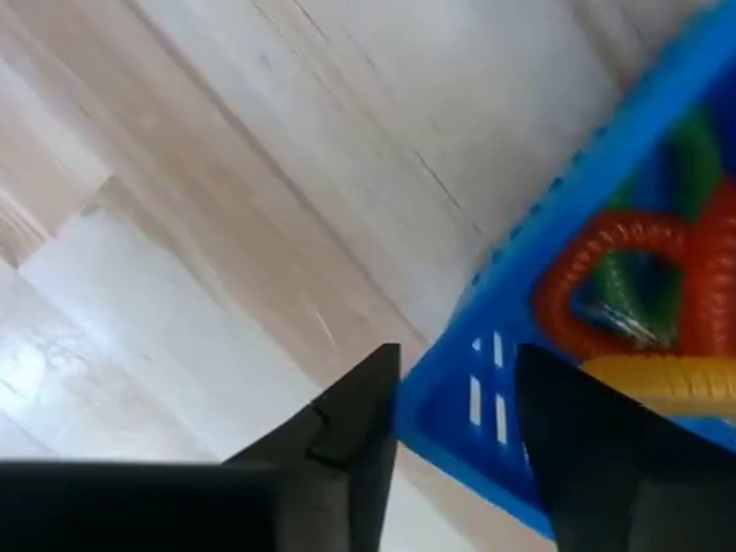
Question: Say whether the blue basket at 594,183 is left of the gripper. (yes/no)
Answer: no

